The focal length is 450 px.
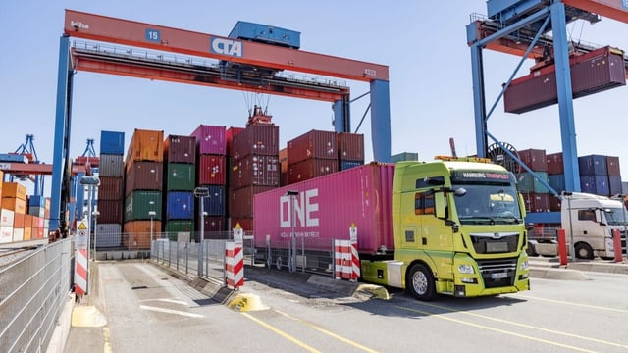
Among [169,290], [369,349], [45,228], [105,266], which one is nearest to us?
[369,349]

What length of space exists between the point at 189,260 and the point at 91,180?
5.54 m

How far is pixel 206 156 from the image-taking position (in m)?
32.5

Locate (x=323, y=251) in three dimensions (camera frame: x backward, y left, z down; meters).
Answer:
(-13.29, -0.28, 2.22)

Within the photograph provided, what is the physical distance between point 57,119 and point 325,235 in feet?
55.7

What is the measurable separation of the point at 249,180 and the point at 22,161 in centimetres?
4090

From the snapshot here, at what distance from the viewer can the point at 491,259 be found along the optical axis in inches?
364

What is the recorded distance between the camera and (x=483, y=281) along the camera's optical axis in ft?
29.7

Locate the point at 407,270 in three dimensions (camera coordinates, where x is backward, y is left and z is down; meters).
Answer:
(-10.42, -2.18, 2.18)

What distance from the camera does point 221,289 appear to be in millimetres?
10719

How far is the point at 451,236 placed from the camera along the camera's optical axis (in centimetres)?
924

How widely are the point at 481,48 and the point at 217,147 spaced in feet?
67.1

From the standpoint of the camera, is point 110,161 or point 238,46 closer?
point 238,46

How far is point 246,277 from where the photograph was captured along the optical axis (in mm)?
15320

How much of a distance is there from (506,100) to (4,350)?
3591cm

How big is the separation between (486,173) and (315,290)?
5187 millimetres

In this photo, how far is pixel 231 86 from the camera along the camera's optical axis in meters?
29.2

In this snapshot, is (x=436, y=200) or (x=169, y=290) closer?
(x=436, y=200)

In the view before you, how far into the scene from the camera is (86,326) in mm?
7500

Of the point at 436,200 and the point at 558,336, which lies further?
the point at 436,200

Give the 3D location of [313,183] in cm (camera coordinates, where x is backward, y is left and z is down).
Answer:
(-1515, 2, 25)

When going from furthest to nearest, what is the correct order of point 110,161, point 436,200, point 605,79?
1. point 110,161
2. point 605,79
3. point 436,200

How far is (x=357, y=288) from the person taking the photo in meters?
10.6
